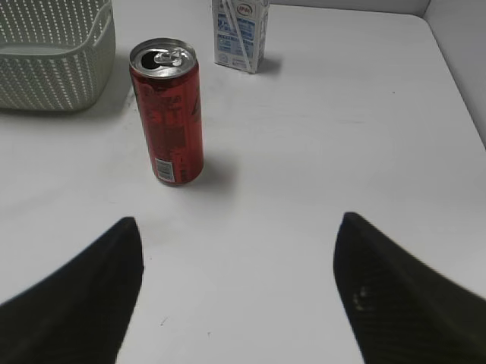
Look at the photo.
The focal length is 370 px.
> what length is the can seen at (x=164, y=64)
14.2 cm
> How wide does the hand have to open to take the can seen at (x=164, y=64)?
5.2 cm
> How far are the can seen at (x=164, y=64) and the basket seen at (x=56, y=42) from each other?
31.9 cm
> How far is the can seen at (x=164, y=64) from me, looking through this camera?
29.0 cm
